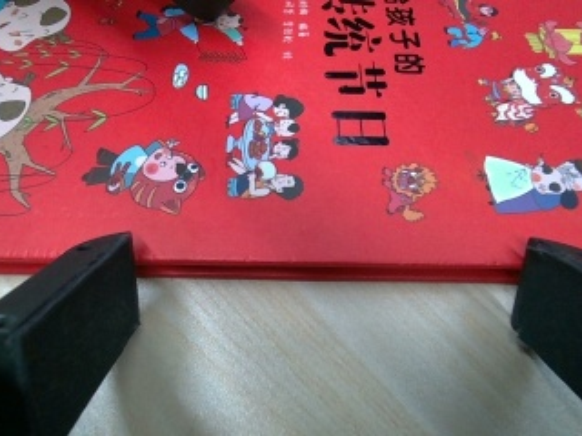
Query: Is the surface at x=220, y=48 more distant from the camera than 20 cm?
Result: no
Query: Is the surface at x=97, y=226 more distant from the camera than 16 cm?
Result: no
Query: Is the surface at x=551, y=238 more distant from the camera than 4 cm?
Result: yes
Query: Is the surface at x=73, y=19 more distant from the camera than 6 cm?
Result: yes
